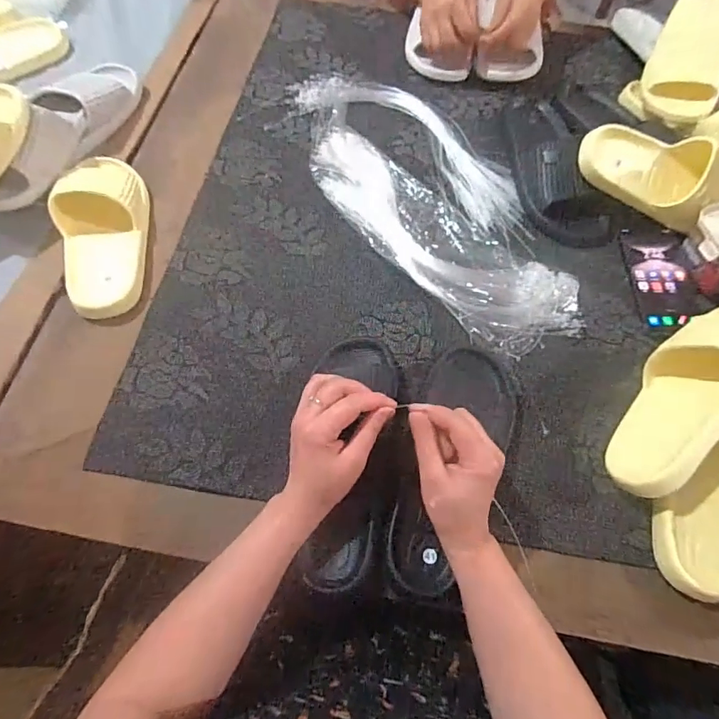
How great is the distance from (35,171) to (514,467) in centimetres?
67.0

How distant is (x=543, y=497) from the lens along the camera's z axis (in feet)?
1.635

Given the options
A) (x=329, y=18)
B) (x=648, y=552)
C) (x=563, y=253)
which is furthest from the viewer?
(x=329, y=18)

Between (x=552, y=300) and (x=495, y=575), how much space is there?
1.065 feet

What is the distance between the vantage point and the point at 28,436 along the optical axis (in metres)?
0.526

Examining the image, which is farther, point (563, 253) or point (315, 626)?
point (563, 253)

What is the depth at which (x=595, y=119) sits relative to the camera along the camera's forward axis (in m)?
0.705

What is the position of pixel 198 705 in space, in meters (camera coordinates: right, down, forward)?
(-0.127, 0.273, 0.381)

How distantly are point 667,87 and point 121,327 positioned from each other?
2.689 feet

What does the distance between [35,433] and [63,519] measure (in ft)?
0.330

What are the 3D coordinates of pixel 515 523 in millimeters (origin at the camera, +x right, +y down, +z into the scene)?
(157, 165, 486)

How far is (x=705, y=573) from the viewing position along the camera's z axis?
44.7 centimetres

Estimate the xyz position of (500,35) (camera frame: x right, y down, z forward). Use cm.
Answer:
(21.0, -48.2, 71.7)

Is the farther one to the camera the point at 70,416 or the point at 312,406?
the point at 70,416

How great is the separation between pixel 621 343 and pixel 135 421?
56.3 centimetres

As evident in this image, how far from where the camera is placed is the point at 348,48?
814mm

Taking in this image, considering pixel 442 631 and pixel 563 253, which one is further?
pixel 563 253

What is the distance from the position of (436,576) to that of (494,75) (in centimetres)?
73.5

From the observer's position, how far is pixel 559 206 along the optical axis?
633 millimetres

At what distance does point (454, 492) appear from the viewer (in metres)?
0.407

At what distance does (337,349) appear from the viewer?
53.3cm

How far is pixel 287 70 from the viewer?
31.02 inches

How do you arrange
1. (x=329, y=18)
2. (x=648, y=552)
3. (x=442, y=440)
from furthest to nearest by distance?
(x=329, y=18), (x=648, y=552), (x=442, y=440)
